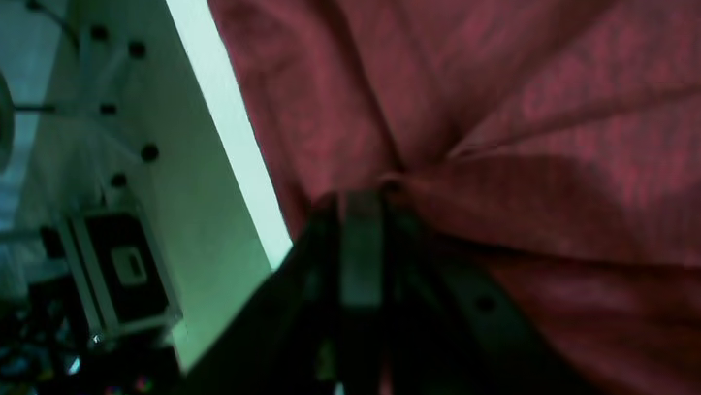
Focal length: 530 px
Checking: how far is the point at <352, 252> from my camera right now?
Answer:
9.5 cm.
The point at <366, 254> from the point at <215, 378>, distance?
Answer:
3.6 cm.
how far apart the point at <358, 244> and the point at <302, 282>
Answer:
1.3 cm.
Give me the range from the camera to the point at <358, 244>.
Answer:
9.6 cm.
